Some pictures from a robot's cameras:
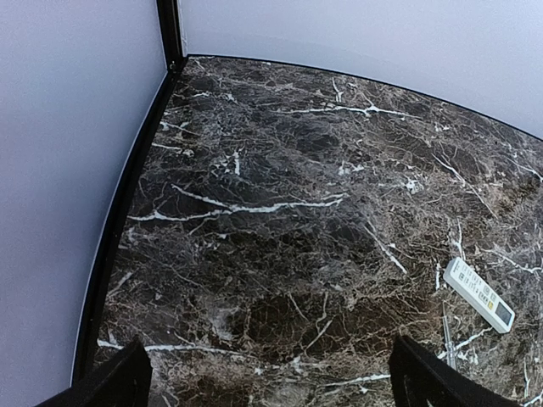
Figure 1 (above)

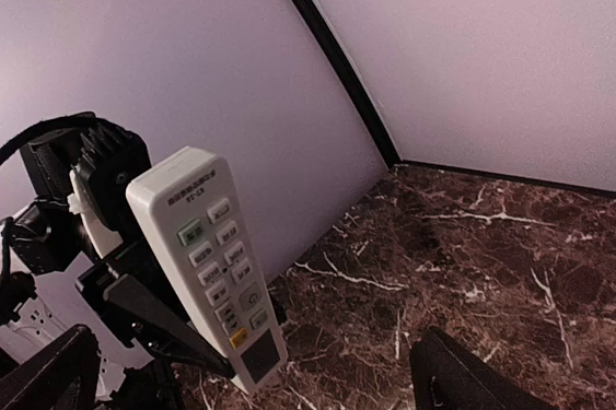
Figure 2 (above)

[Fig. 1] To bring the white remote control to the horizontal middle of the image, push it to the left.
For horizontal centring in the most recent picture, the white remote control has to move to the right.
